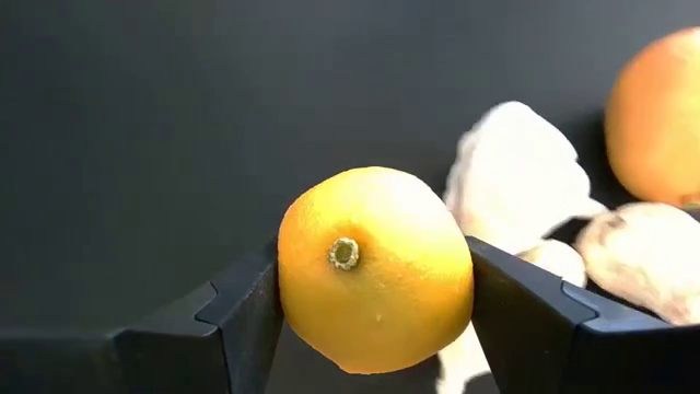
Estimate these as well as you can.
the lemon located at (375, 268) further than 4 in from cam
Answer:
No
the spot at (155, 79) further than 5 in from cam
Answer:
Yes
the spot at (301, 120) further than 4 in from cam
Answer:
Yes
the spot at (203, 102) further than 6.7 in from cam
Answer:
Yes
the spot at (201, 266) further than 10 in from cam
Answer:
No
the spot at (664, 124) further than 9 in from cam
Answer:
No
